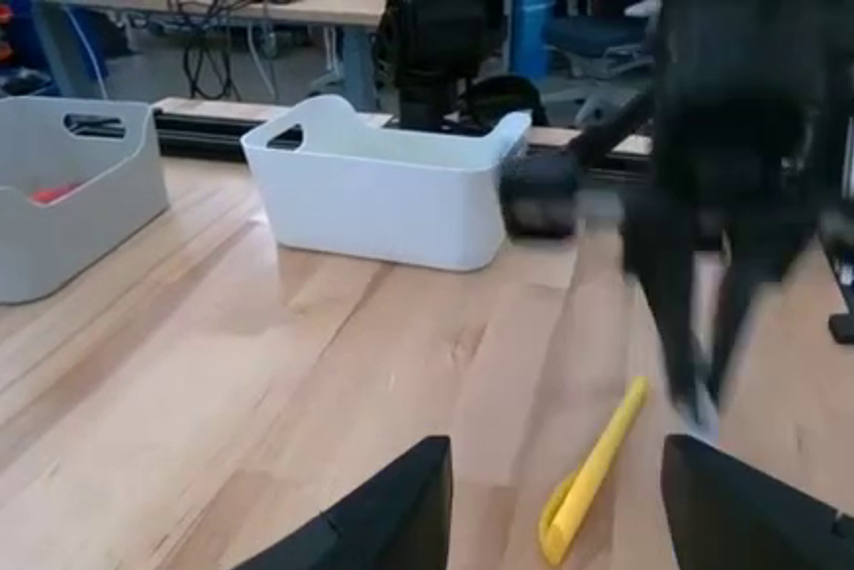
Euclidean distance, fingertips → the yellow marker located at column 592, row 476 in mm? Roughly is fine. Just the number.
201
